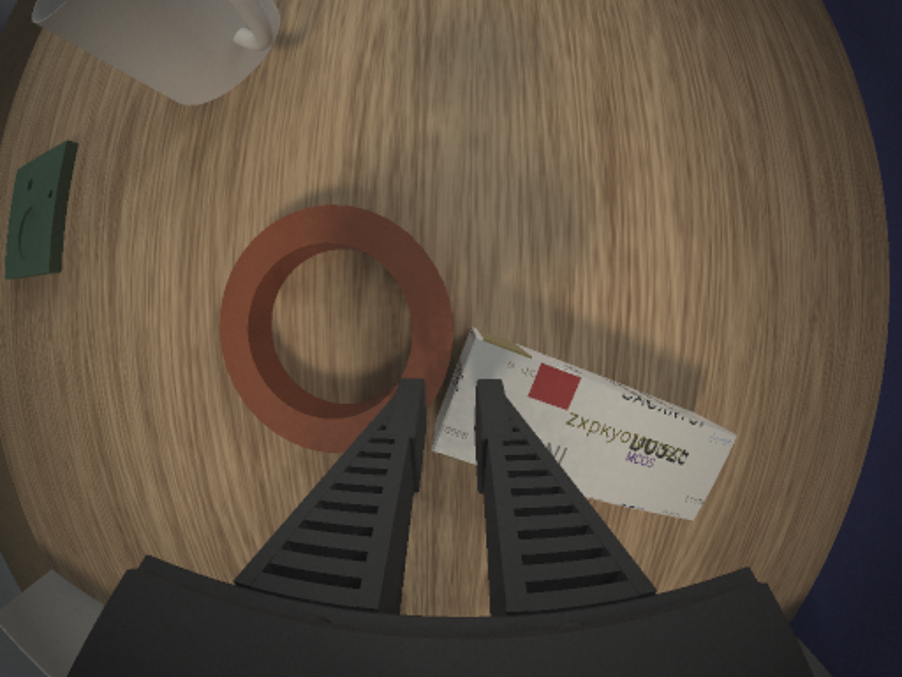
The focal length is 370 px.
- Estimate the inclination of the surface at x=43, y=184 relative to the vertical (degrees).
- 89 deg
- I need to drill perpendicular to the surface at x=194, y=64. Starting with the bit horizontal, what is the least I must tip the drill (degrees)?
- 2 deg
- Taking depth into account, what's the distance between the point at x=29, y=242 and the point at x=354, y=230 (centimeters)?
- 31.4 centimetres
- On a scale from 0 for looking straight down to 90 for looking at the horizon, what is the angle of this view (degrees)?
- 7 deg
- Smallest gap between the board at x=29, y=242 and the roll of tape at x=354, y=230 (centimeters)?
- 19.5 centimetres
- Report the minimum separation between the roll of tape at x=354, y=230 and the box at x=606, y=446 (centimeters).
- 0.4 centimetres
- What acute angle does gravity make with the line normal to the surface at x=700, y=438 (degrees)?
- 0 deg
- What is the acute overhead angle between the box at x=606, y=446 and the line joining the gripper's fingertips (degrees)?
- 20 deg
